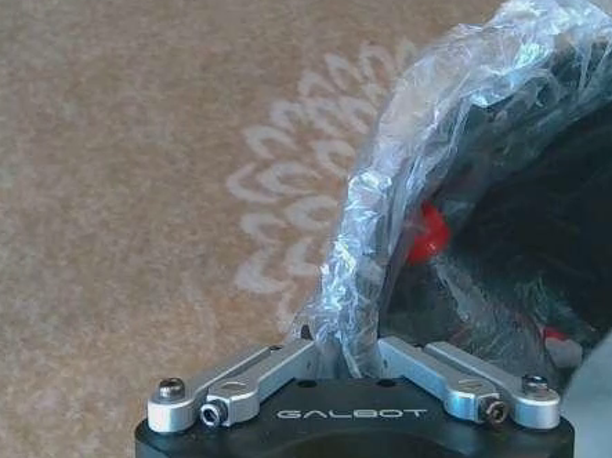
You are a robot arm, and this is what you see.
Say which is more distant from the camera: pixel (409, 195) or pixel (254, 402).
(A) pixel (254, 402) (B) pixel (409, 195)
B
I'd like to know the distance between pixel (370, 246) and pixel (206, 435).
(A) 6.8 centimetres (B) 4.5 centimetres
A
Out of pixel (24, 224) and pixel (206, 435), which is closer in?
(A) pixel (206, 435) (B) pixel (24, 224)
A
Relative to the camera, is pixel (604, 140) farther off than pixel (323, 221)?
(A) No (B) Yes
A
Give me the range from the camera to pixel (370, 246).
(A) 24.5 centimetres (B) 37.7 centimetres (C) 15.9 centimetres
C
